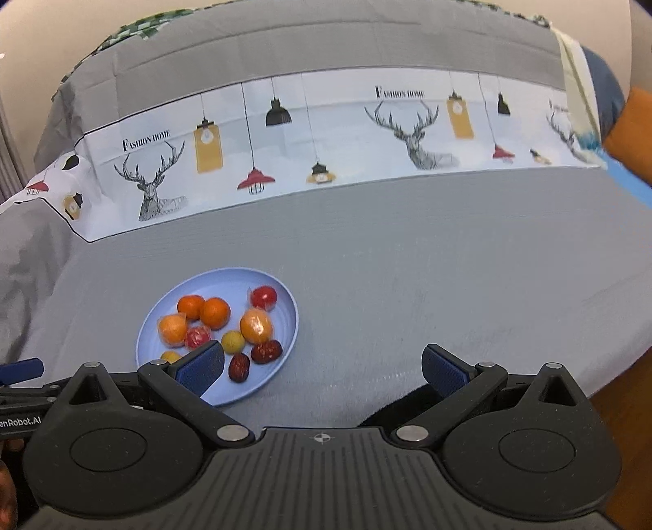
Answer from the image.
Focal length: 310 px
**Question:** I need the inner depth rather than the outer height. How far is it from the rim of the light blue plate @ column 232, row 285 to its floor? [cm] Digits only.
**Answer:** 2

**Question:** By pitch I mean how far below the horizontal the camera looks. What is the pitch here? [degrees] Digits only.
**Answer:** 41

